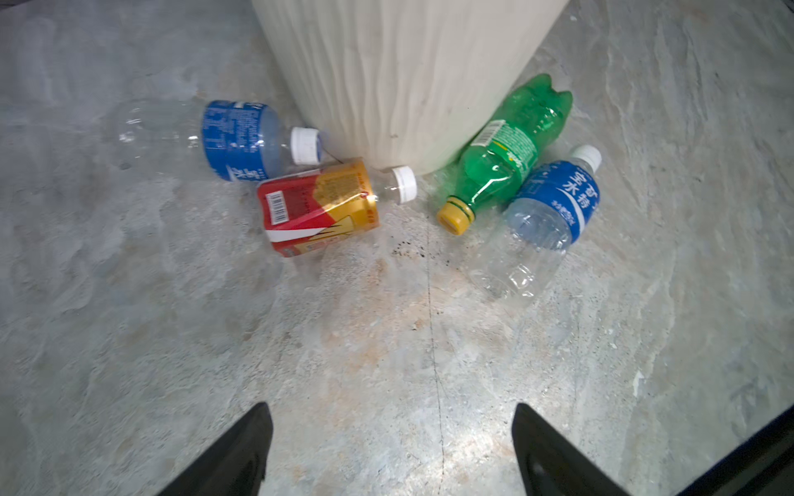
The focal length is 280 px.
In the camera's image, would moving the blue bottle seen at (234, 139) straight to the left head it toward the green bottle seen at (503, 158)?
no
Starting at the middle of the photo, does the path to the blue bottle seen at (234, 139) head towards or away from the left border?
towards
In this photo, which way should my eyes move to go from the green bottle seen at (503, 158) to the red bottle seen at (317, 206), left or right?
left
